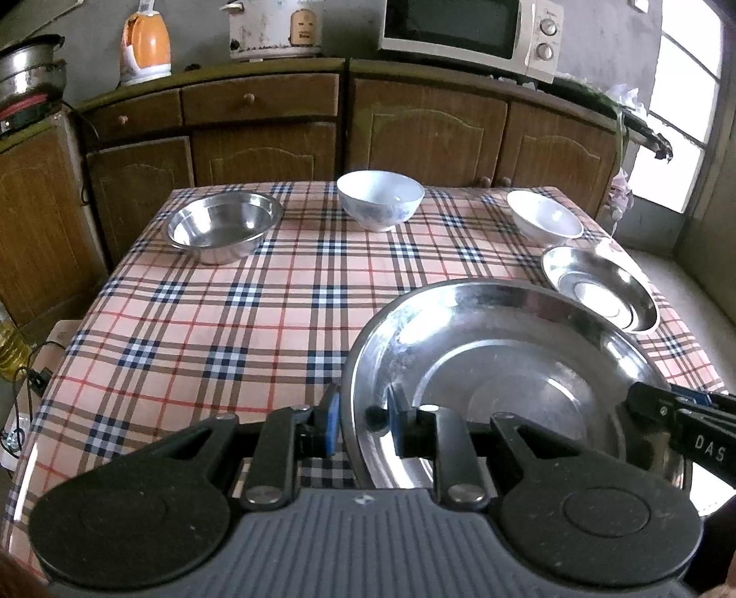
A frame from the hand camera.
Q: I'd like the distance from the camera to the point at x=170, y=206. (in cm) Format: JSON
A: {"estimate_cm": 53.5}
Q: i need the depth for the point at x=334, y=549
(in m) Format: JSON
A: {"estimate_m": 0.046}
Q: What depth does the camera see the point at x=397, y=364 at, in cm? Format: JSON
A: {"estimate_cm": 18.3}
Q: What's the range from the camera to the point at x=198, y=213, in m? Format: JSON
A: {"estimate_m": 0.444}
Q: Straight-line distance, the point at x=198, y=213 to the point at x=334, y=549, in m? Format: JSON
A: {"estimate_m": 0.501}
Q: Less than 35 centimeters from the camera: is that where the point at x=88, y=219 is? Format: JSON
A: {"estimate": false}
